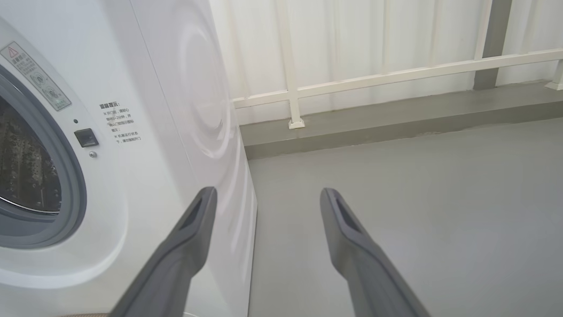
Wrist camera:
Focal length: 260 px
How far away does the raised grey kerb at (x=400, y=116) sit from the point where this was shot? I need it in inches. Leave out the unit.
48
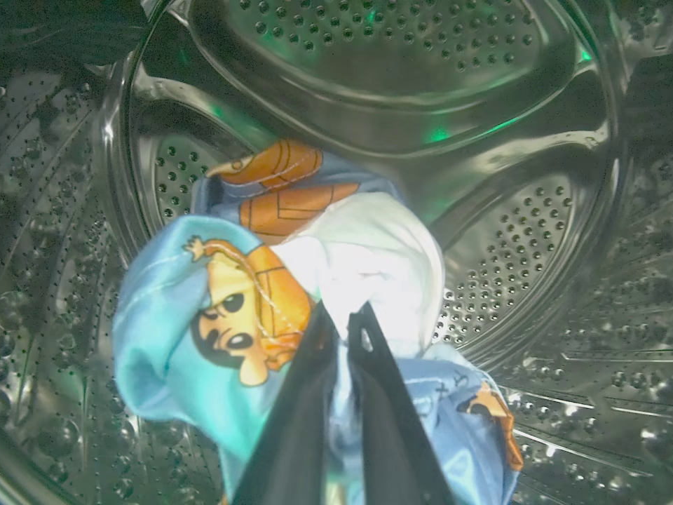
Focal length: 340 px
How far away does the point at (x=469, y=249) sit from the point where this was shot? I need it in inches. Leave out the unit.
14
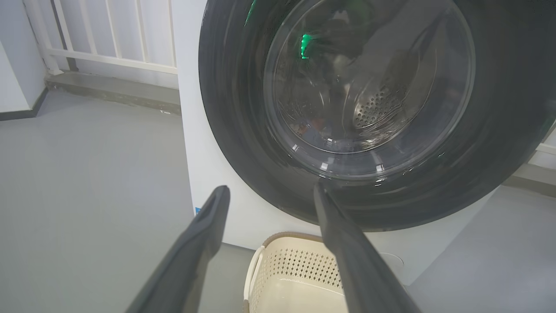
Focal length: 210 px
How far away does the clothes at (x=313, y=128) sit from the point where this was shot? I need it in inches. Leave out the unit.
15
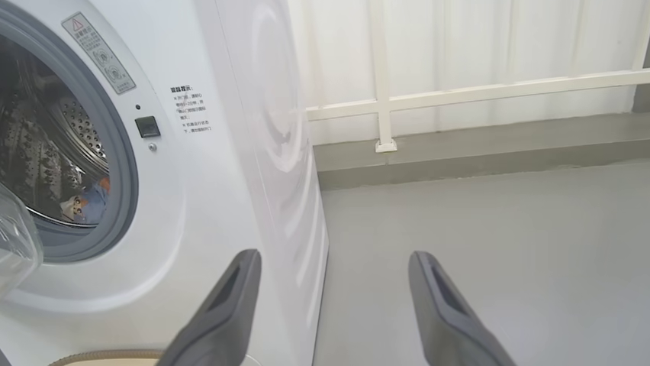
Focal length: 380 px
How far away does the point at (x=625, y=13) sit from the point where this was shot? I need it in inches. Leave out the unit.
46
